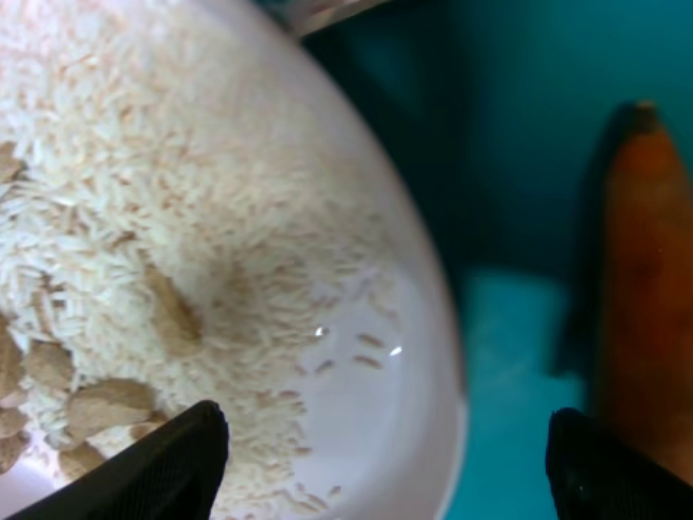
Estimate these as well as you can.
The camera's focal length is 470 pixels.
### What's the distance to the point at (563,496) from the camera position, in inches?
The depth is 3.3 in.

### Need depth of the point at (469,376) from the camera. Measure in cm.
Around 11.0 cm.

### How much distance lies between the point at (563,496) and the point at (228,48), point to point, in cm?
I get 10.8 cm.

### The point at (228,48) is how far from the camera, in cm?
Close to 9.4 cm.

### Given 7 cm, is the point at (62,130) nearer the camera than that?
No

